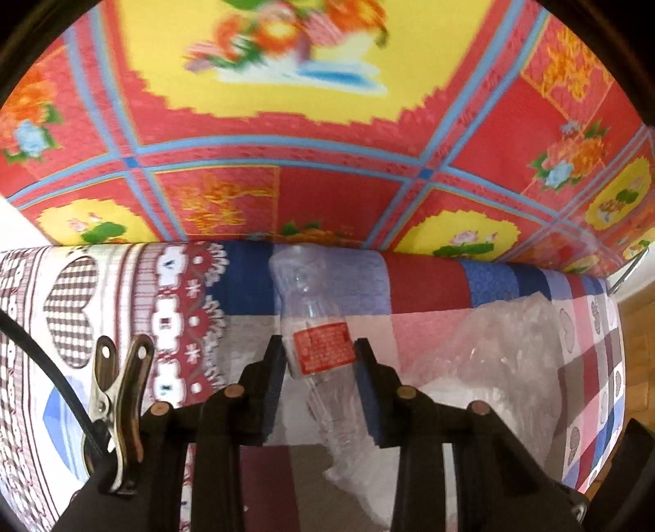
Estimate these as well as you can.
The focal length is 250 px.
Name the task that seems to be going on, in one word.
Grasping
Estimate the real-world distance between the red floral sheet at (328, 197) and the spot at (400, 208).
0.045 meters.
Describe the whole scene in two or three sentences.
A clear plastic bottle with a red label and a crumpled clear plastic bag are on a patchwork-patterned cloth, with a bright red and yellow floral cloth beyond it. Black gripper jaws reach in from the bottom of the view, with a metal spring clamp on the left. A bit of wooden floor shows at the right edge.
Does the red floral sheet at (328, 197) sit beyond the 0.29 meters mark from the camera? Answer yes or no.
No.
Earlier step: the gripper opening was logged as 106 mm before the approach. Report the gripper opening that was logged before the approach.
106 mm
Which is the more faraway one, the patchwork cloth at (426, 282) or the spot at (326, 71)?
The patchwork cloth at (426, 282).
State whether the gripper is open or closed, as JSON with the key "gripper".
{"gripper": "open"}
